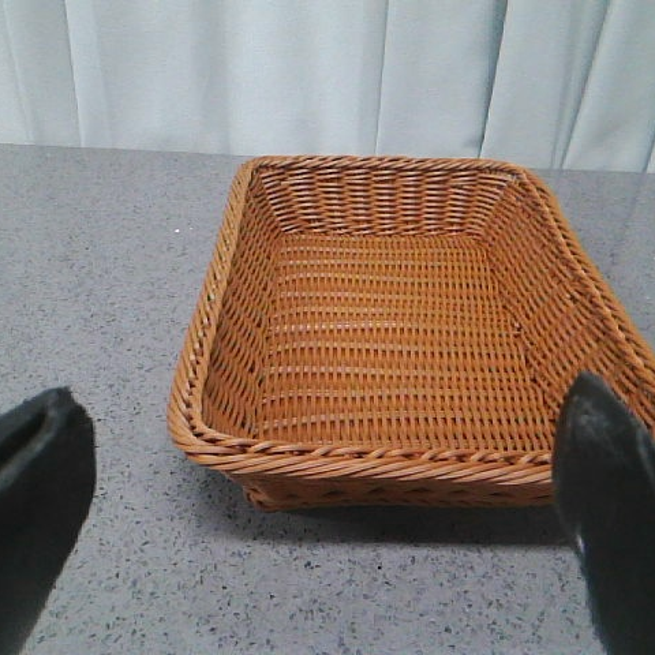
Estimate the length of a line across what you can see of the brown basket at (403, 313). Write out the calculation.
Physical span ≈ 24.2 cm
Opposite edges: (187, 332), (637, 332)
Apparent span = 637 - 187 = 450 px
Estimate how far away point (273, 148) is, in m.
0.728
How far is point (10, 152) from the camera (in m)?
0.692
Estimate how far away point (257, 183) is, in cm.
52.9
